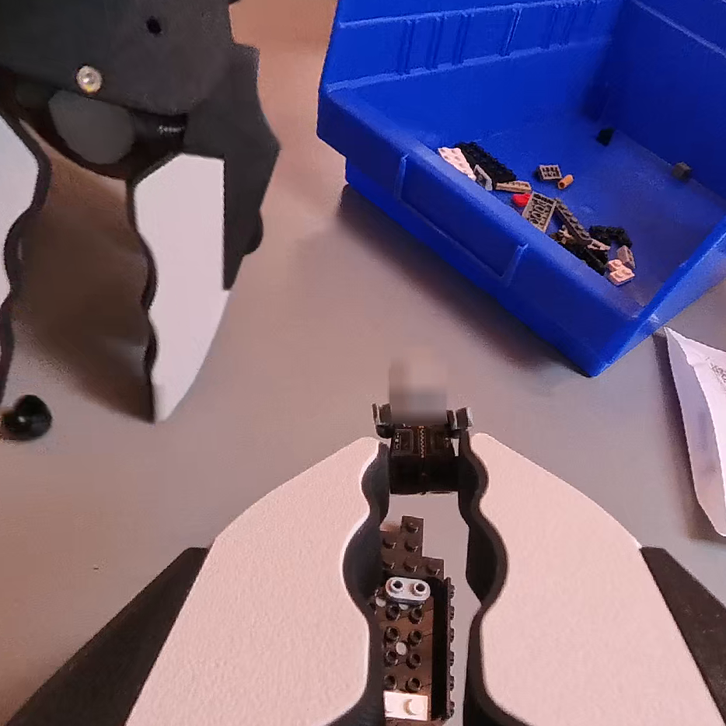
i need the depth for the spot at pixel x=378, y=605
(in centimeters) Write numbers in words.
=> Twenty centimetres
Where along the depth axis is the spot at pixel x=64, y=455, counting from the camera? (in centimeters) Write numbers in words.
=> Twenty-three centimetres
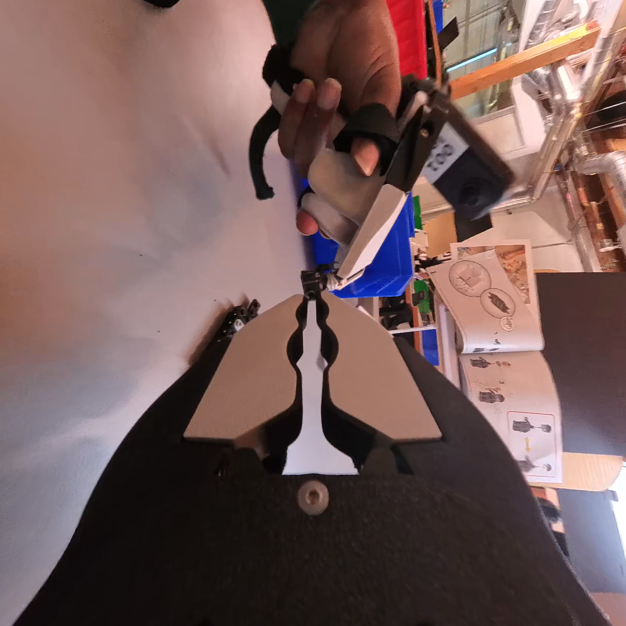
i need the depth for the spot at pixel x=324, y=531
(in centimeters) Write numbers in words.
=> Five centimetres
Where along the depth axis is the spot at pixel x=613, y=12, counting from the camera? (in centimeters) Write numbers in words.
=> Two hundred forty-nine centimetres
